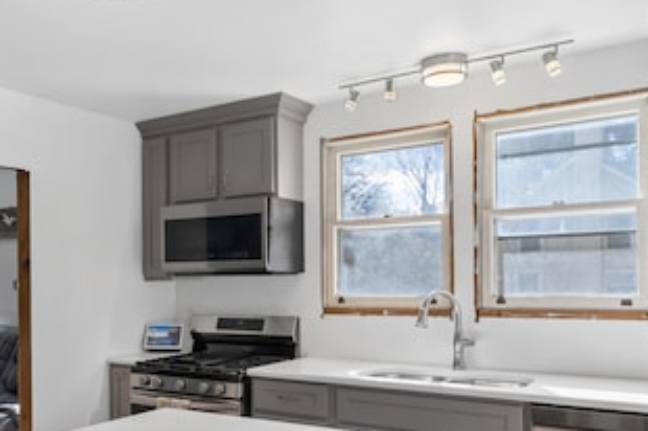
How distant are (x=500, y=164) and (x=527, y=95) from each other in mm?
339

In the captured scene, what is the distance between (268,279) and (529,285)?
4.68ft

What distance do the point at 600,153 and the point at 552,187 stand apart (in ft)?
0.79

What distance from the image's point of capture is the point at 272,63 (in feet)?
10.4

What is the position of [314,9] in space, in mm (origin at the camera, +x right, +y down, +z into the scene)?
(-52, -750, 2586)

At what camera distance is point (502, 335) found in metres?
3.40

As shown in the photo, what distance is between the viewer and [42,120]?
3472mm

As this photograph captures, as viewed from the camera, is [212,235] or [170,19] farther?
[212,235]

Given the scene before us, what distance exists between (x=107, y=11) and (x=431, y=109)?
71.5 inches

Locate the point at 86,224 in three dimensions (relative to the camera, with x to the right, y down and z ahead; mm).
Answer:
(-1361, 49, 3689)

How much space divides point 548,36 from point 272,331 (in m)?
2.03

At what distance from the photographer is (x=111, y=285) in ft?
12.6

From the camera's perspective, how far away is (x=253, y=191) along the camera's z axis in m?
3.70

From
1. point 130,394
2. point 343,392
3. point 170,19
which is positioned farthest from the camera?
point 130,394

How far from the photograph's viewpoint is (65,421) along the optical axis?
3.40 m

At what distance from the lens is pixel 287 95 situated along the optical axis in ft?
12.2

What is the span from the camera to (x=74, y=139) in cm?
367

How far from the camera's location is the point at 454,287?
3.53 meters

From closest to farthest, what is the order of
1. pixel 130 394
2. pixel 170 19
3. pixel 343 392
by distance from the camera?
pixel 170 19, pixel 343 392, pixel 130 394

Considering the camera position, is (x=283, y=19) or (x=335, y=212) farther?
(x=335, y=212)

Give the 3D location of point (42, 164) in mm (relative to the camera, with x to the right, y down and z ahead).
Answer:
(-1508, -281, 3440)

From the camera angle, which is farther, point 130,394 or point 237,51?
point 130,394

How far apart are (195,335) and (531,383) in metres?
2.02
